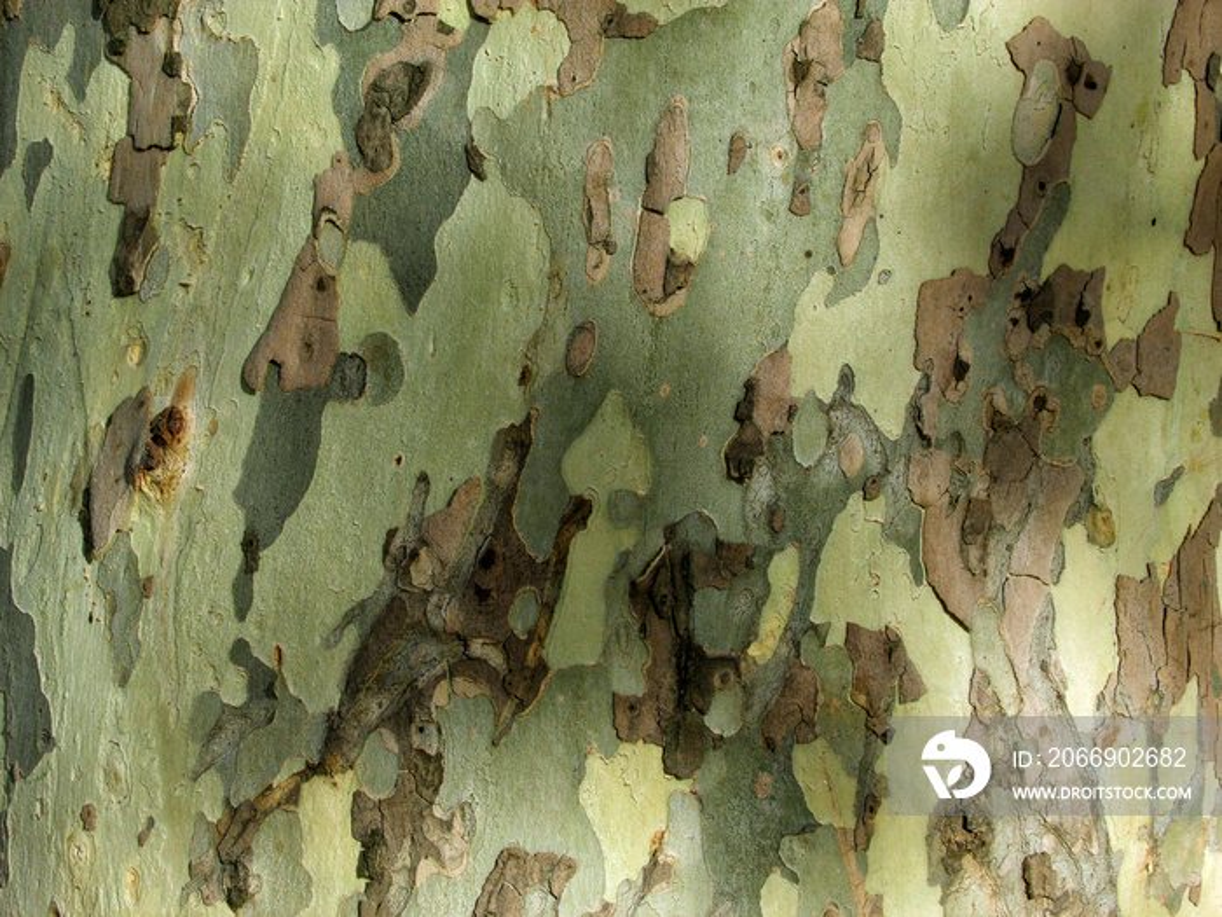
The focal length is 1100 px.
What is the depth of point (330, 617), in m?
0.445
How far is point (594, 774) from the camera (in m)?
0.464
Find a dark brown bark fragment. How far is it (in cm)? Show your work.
Pixel: (678, 652)
Edge pixels: (665, 771), (674, 526)
Size in pixels = sqrt((674 - 665)**2 + (771 - 526)**2) = 245 px
Actual size ~ 10.5 cm
Distance = focal length * actual size / size in pixels = 1100 * 10.5 / 245 = 47.1 cm
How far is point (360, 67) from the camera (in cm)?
45.2
